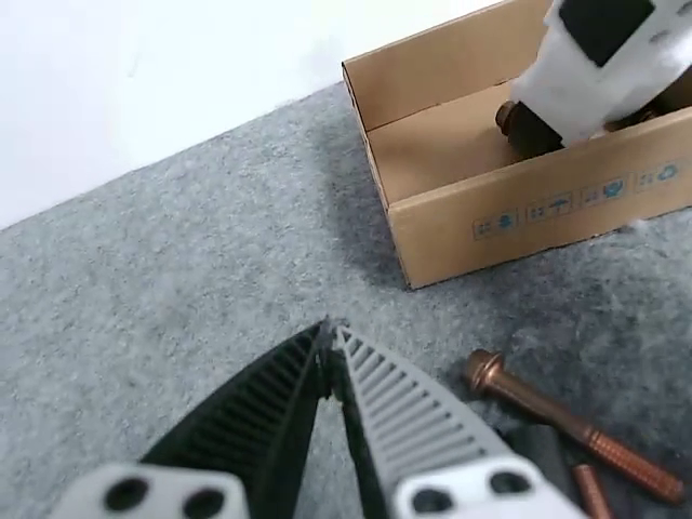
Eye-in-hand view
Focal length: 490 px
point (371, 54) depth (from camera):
295 mm
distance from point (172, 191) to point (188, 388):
180 mm
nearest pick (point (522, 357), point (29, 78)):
point (522, 357)
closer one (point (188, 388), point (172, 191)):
point (188, 388)
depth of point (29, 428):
248 mm
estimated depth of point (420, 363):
204 mm
